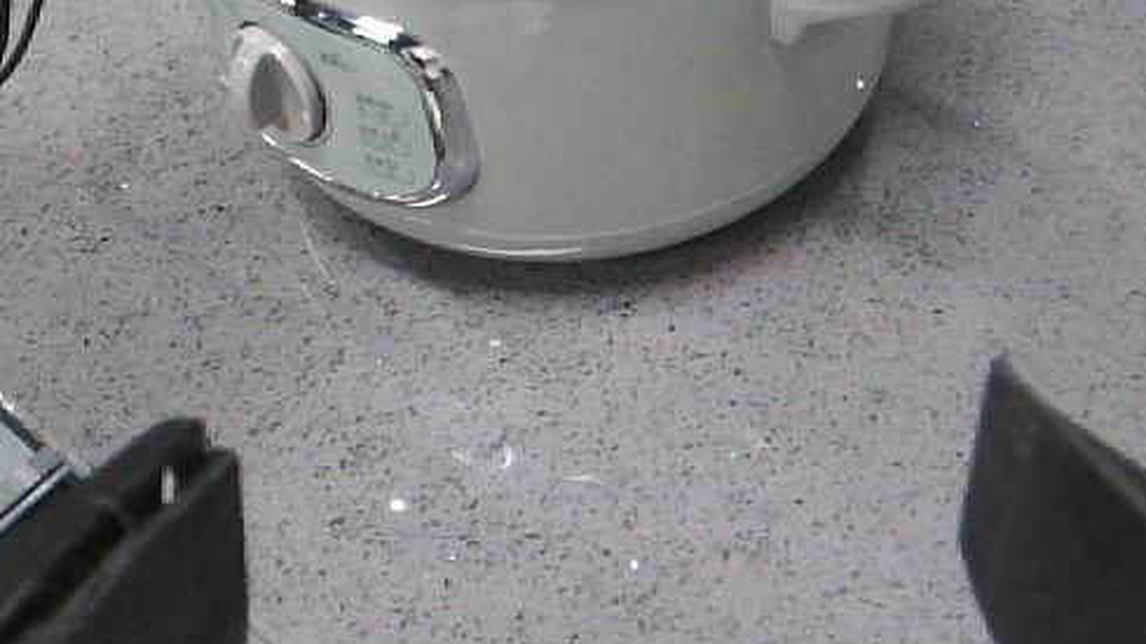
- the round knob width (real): 38 mm.
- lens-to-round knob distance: 354 mm.
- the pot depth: 331 mm.
